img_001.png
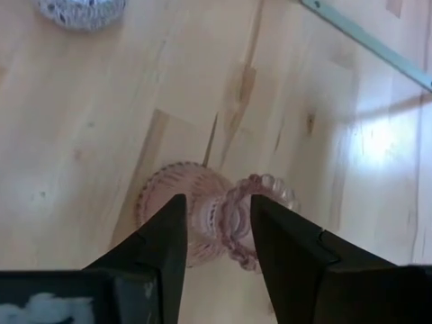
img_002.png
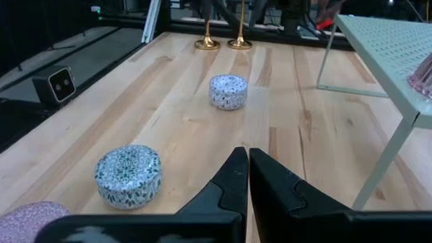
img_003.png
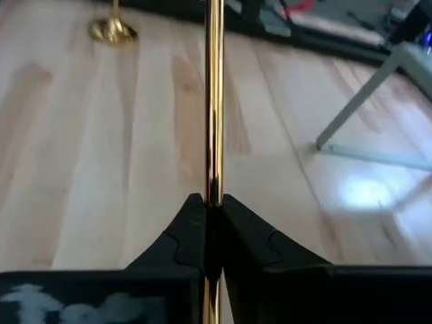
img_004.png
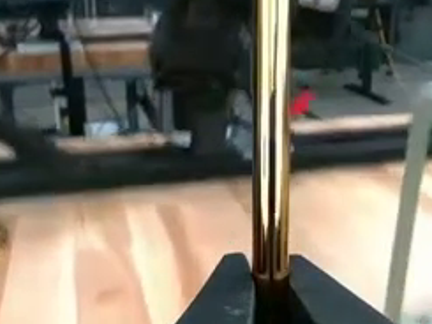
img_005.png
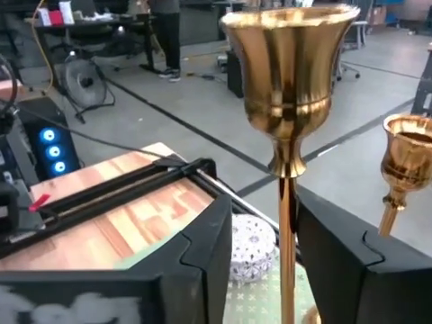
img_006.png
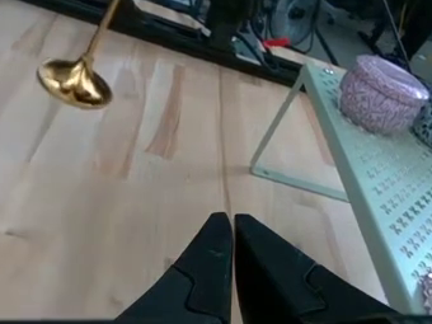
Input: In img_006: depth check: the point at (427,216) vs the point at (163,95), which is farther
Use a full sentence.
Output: Out of the point at (427,216) and the point at (163,95), the one further from the camera is the point at (163,95).
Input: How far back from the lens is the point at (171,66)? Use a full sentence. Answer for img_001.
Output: Along the camera's viewing axis, the point at (171,66) is 0.201 m out.
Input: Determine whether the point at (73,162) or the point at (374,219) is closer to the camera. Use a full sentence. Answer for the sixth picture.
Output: Depth-wise, of the point at (73,162) and the point at (374,219), the nearer is the point at (374,219).
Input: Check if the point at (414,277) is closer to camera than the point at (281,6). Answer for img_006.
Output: Yes.
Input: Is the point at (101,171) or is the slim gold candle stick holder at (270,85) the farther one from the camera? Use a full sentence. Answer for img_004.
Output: Depth comparison of the point at (101,171) and the slim gold candle stick holder at (270,85): the farther is the point at (101,171).
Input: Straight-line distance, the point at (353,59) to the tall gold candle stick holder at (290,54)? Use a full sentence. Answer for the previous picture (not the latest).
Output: The actual distance between the point at (353,59) and the tall gold candle stick holder at (290,54) is close to 5.046 m.
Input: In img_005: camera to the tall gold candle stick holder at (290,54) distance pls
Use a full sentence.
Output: The image puts the tall gold candle stick holder at (290,54) at a depth of 0.073 m.
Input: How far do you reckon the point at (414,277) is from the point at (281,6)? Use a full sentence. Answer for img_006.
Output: Measured in 3D, the distance from the point at (414,277) to the point at (281,6) is 3.248 m.
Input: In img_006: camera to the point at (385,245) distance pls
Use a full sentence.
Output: In camera coordinates, the point at (385,245) has a depth of 0.213 m.
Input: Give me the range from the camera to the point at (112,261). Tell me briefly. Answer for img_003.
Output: The depth of the point at (112,261) is 0.197 m.
